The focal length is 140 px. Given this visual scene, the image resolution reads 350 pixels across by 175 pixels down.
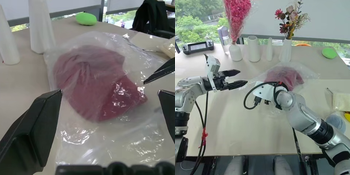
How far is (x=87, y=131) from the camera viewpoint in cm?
21.1

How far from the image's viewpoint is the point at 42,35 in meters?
0.392

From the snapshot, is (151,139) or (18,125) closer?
(18,125)

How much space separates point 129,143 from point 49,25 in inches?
13.87

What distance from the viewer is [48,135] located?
76 mm

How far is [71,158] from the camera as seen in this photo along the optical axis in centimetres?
18.0

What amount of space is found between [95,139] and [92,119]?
3.3cm

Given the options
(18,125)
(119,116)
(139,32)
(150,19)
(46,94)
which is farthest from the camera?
(150,19)

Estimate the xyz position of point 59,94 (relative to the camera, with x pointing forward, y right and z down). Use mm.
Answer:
(98, -19, 5)

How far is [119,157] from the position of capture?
0.605 feet

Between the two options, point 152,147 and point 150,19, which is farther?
point 150,19

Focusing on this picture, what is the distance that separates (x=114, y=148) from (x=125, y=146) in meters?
0.017

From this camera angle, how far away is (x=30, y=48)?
0.437 m

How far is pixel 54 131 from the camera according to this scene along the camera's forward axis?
8.6 cm

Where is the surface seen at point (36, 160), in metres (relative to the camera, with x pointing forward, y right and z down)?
(0.068, -0.023, 0.034)

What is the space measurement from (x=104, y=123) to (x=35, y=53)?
0.303 metres

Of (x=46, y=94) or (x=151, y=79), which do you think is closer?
(x=46, y=94)

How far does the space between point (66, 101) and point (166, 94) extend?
181mm

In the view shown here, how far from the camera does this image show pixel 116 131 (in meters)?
0.214

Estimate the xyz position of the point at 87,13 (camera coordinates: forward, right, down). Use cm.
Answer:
(67.0, -0.2, -34.3)

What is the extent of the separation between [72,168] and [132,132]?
0.187 meters

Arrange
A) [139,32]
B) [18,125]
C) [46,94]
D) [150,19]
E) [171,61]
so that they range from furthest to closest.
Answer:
[150,19]
[139,32]
[171,61]
[46,94]
[18,125]

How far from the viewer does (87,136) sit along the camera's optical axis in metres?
0.205
